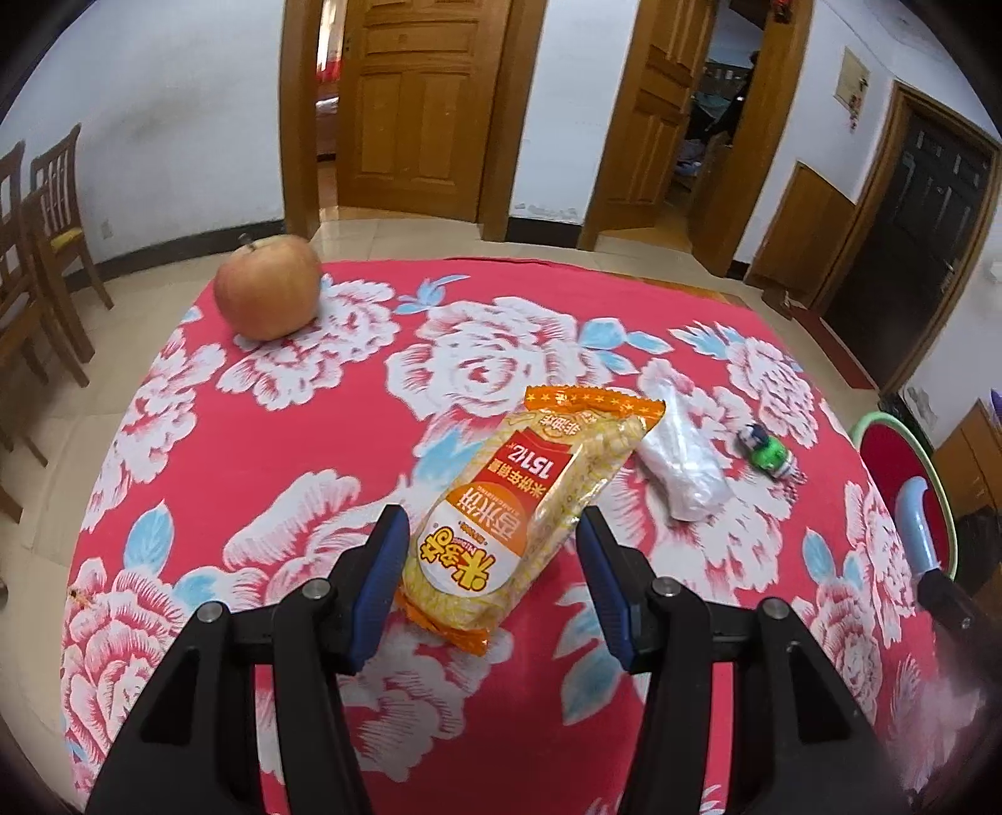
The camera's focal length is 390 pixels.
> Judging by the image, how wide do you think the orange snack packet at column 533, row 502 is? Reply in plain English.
Looks like 0.038 m.
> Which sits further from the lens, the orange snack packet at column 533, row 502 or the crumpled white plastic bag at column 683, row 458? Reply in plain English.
The crumpled white plastic bag is the farther one.
